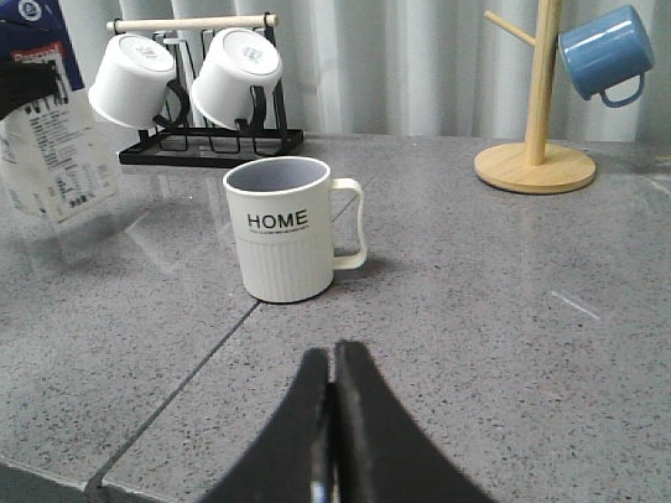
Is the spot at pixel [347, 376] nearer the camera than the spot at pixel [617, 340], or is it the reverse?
the spot at pixel [347, 376]
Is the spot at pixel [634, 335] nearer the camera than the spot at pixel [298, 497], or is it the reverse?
the spot at pixel [298, 497]
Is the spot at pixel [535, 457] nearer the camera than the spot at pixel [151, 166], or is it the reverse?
the spot at pixel [535, 457]
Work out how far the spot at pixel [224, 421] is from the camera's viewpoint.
373 millimetres
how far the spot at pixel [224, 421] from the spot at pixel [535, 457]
178 millimetres
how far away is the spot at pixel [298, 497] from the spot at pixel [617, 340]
397 millimetres
